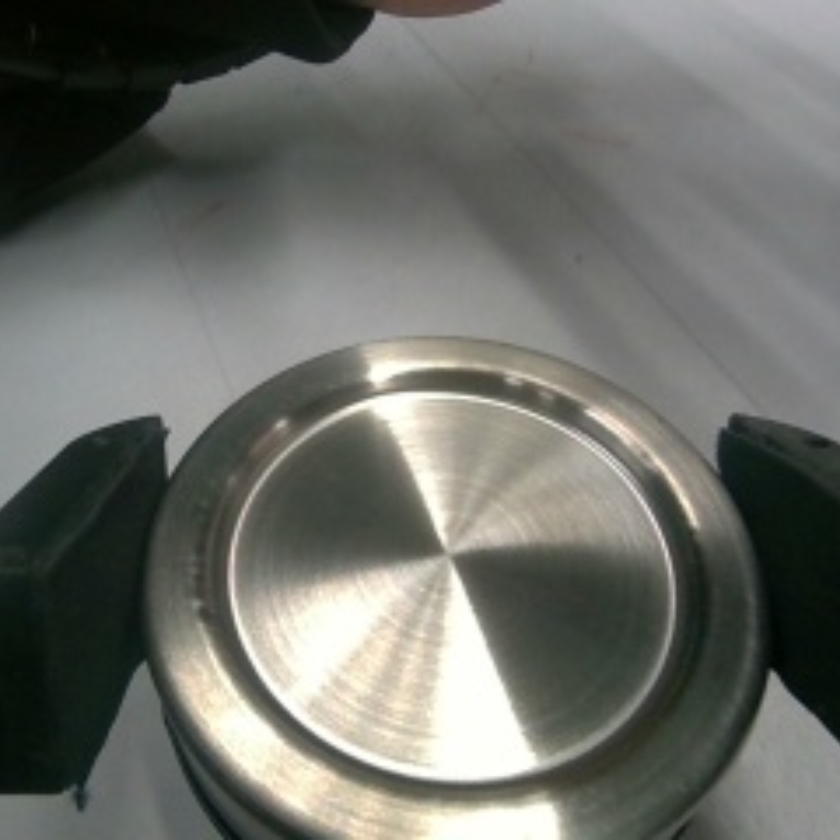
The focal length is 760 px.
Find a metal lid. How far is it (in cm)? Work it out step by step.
Pixel: (460, 652)
Opposite edges: (148, 588), (757, 588)
Span in pixels = 757 − 148 = 609 px
Actual span ≈ 6.1 cm
Distance = focal length × actual span ÷ span in pixels = 760 × 6.1 ÷ 609 = 7.6 cm
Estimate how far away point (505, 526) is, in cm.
8.0
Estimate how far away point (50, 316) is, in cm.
17.3
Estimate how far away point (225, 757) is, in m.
0.07
